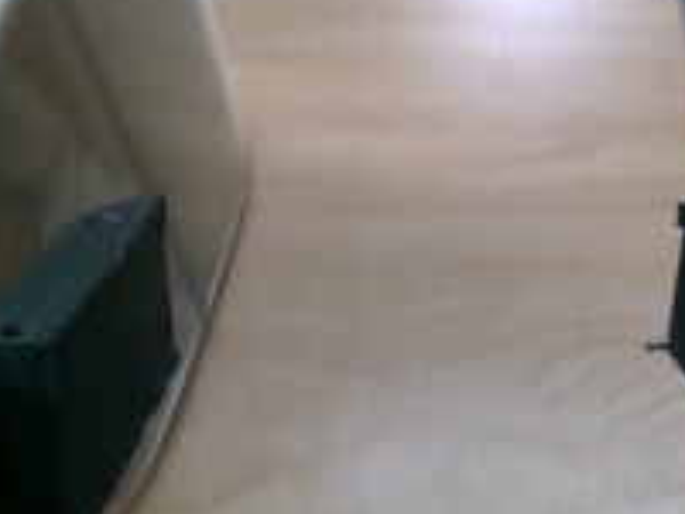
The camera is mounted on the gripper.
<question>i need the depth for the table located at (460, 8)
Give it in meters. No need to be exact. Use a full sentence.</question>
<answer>The camera sees the table located at (460, 8) at a depth of 0.27 meters.</answer>
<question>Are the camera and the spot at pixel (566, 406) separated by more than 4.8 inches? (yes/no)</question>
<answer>yes</answer>
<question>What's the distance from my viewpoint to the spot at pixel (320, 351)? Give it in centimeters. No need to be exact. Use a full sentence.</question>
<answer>From the viewpoint of this photo, the spot at pixel (320, 351) is 20 centimeters away.</answer>
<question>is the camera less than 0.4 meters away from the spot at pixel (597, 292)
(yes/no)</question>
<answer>yes</answer>
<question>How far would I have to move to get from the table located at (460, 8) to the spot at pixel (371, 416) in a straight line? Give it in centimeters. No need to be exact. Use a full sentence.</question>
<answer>The table located at (460, 8) and the spot at pixel (371, 416) are 16 centimeters apart.</answer>
